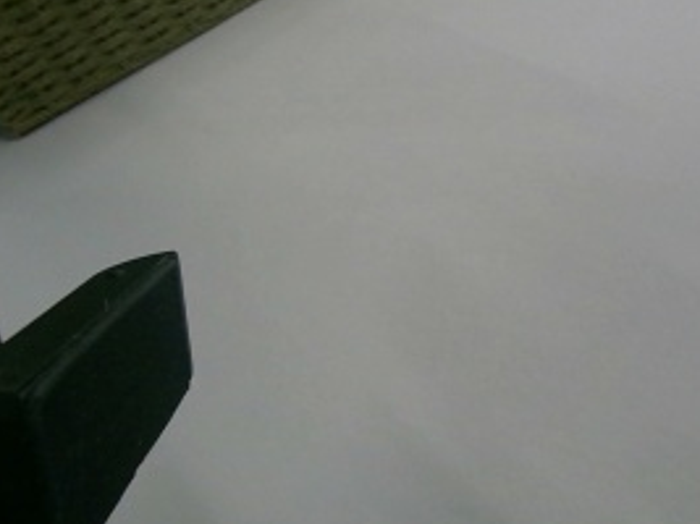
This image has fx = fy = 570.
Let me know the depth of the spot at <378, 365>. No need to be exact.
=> 24 cm
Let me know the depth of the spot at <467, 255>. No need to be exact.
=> 26 cm
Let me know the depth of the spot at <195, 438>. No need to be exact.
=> 24 cm
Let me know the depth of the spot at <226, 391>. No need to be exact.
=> 25 cm
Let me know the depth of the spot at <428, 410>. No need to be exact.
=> 22 cm
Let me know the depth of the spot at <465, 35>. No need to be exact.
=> 35 cm
